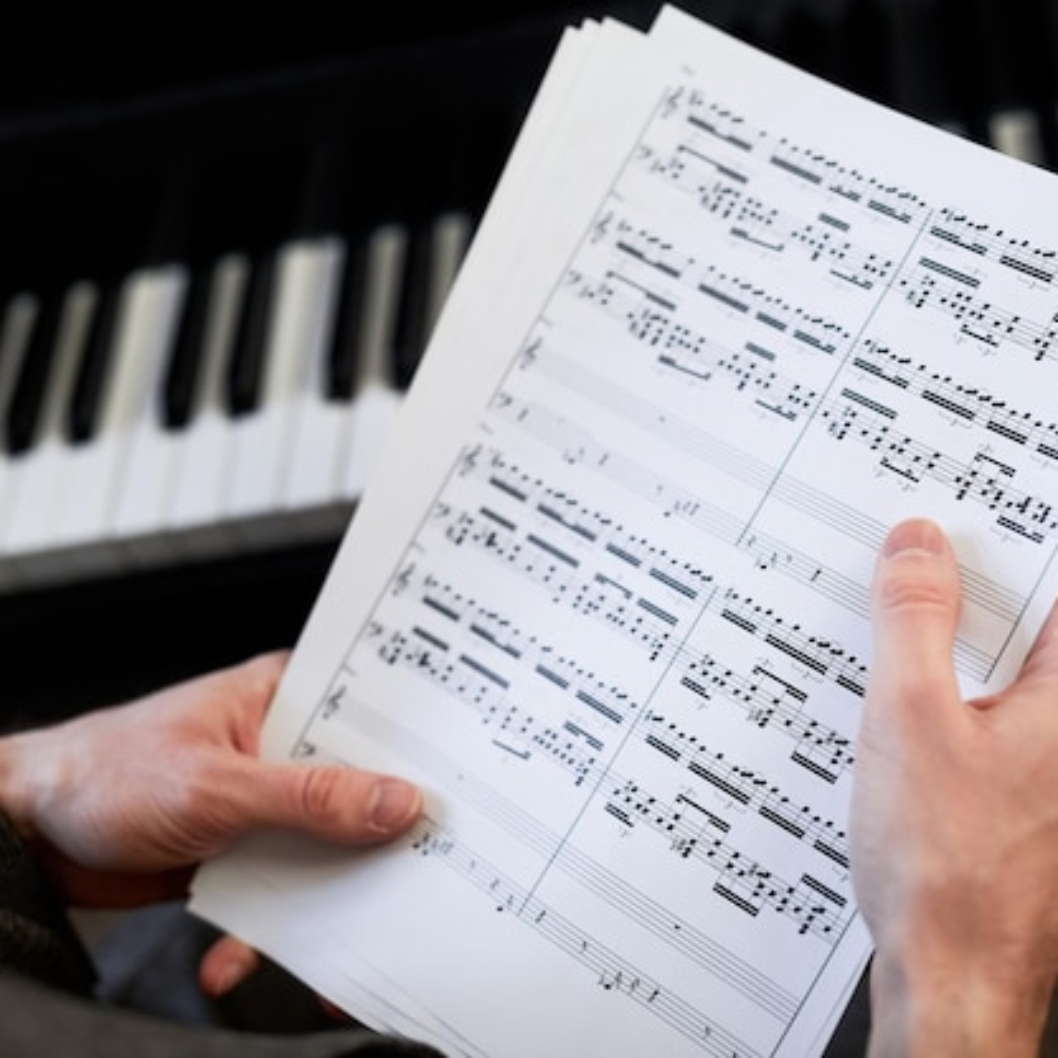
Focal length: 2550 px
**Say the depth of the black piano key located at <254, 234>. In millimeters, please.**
1137

